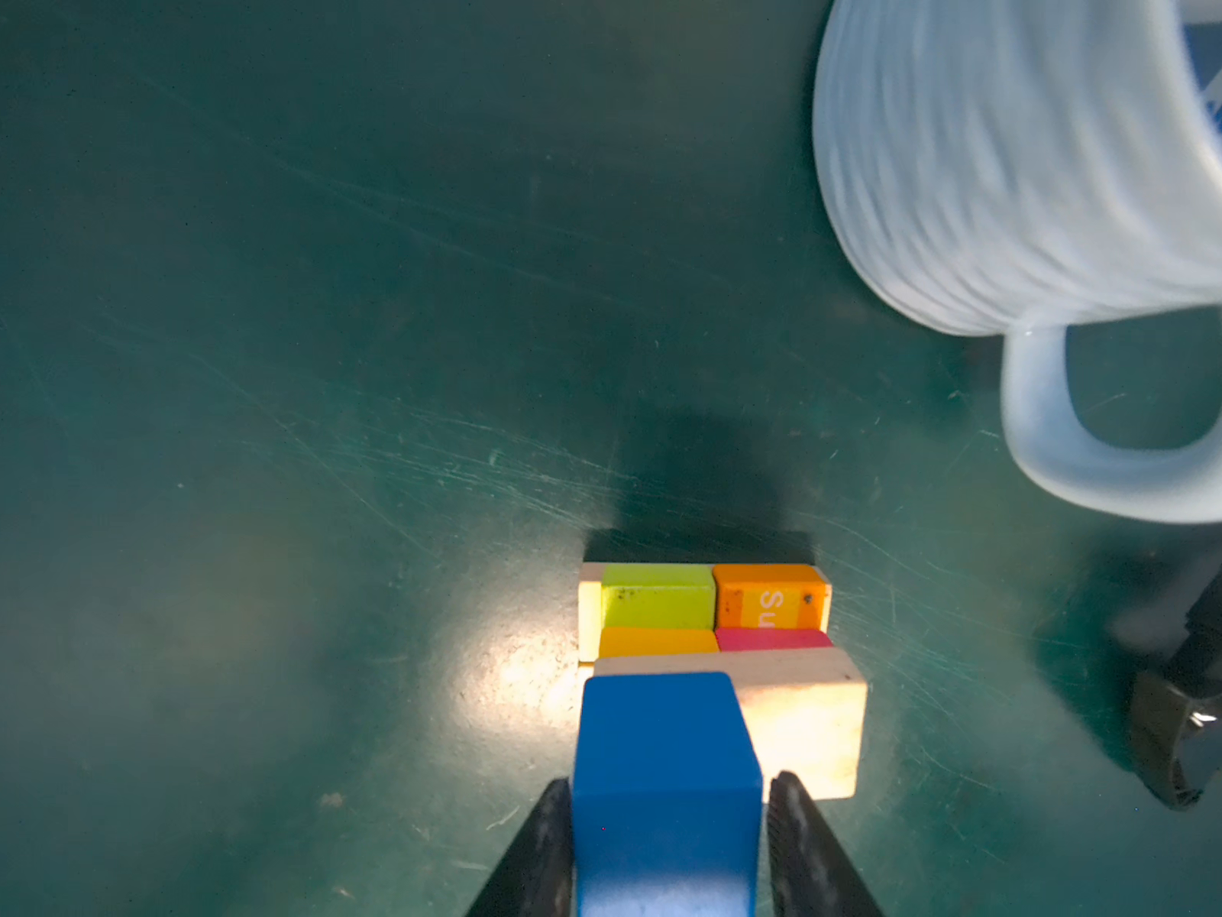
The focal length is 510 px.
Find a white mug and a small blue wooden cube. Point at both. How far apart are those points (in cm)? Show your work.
White mug: at (1042, 196), depth ≈ 7.4 cm
Small blue wooden cube: at (666, 775), depth ≈ 8.5 cm
Gap in the image plane ≈ 9.9 cm
Depth gap = 8.5 - 7.4 = 1.1 cm
Straight-line distance = √(gap in the image plane² + depth gap²) = √(9.9² + 1.1²) = 10.0 cm
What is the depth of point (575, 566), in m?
0.16
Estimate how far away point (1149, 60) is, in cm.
5.8
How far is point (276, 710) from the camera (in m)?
0.17
